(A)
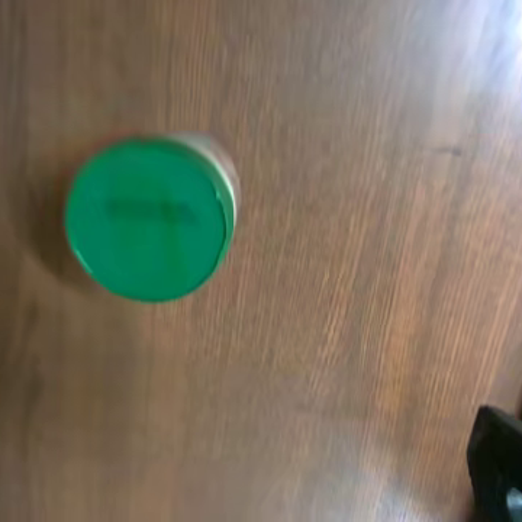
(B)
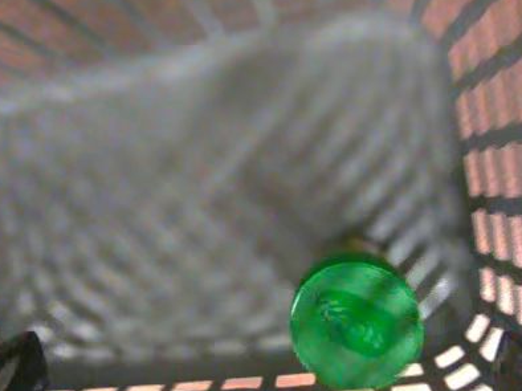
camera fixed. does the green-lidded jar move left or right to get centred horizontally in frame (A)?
right

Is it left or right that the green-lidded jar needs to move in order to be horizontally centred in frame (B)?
left

